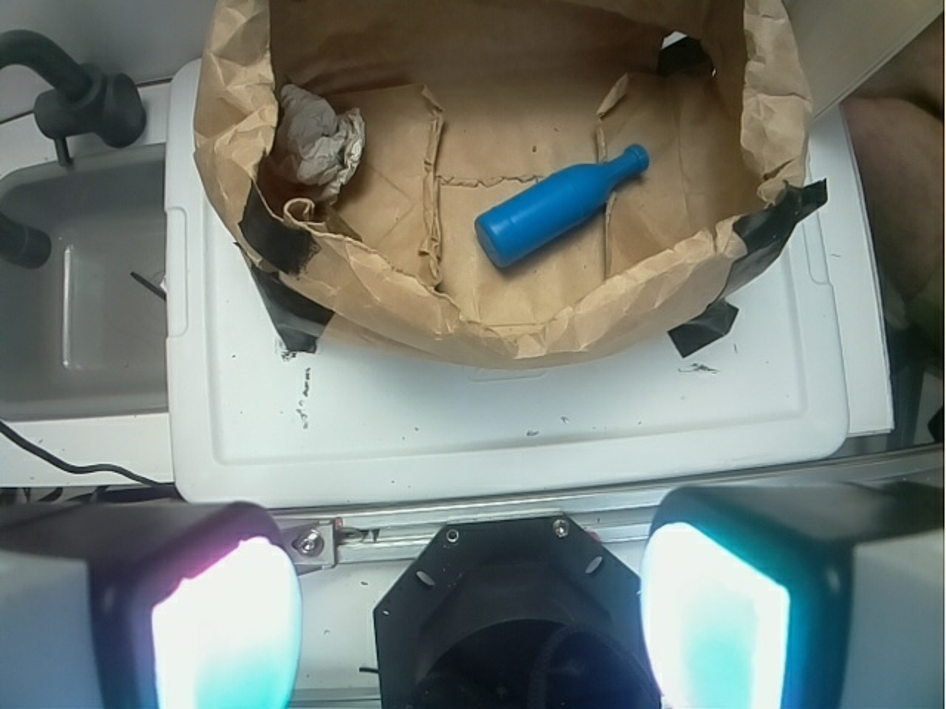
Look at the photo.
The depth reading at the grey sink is 0.311 meters.
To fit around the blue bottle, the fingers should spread 0.033 meters.
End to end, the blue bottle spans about 0.114 meters.
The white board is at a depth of 0.290 meters.
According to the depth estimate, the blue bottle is 0.274 meters from the camera.
